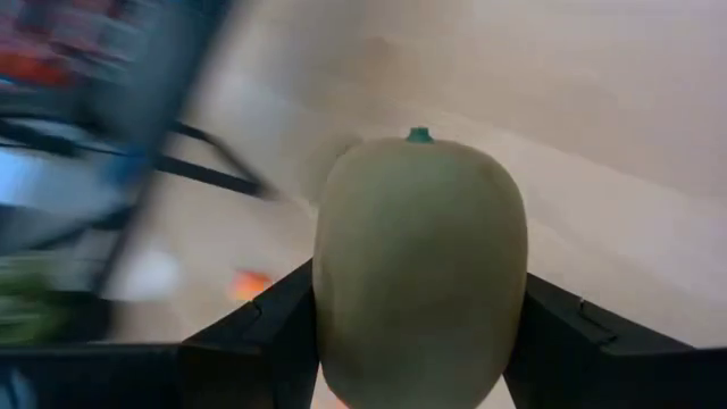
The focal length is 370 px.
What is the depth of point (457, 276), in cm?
7.0
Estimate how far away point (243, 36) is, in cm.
61.0
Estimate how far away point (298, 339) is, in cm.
7.3
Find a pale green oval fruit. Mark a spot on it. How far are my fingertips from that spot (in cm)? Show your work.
Where the fingertips would meet: at (400, 268), depth ~ 10.9 cm
Pale green oval fruit: at (420, 259), depth ~ 6.9 cm
Forward = object depth - fingertip depth = 6.9 - 10.9 = -4.0 cm
Right of the fingertips ~ 0.0 cm
Down from the fingertips ~ -0.8 cm
Straight-line distance = sqrt(forward**2 + right**2 + down**2) = sqrt((-4.0)**2 + 0.0**2 + (-0.8)**2) = 4.1 cm
